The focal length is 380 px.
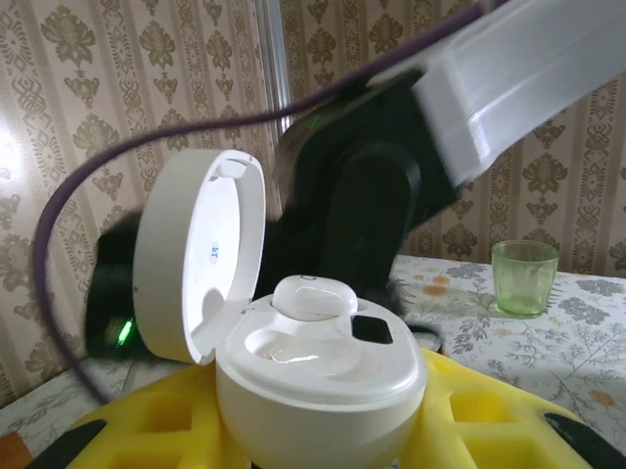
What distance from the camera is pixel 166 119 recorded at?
64.7 centimetres

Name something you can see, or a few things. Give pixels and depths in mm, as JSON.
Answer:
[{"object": "green translucent cup", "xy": [523, 277], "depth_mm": 496}, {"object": "round white plastic charging case", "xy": [323, 386], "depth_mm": 56}]

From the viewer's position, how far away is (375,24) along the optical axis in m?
0.728

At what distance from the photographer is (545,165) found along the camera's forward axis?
65.6 centimetres

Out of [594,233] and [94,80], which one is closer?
[94,80]

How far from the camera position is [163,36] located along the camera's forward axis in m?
0.630

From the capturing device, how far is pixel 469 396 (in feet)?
0.224

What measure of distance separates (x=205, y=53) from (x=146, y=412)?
0.763 m

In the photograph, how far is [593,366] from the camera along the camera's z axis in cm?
42.4

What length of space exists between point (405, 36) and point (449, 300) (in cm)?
48.9

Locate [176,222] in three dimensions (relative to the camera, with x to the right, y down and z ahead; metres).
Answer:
(-0.020, -0.002, 0.055)

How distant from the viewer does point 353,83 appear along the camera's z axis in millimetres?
187

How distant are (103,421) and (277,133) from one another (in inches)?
34.09

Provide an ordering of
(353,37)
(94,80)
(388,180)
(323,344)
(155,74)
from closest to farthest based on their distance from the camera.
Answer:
(323,344)
(388,180)
(94,80)
(155,74)
(353,37)

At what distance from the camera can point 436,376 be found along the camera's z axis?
2.82 inches

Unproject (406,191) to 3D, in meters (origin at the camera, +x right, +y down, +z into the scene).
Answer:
(0.034, -0.016, 0.143)

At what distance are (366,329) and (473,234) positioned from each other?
2.439ft

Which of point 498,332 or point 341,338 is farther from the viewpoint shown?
point 498,332
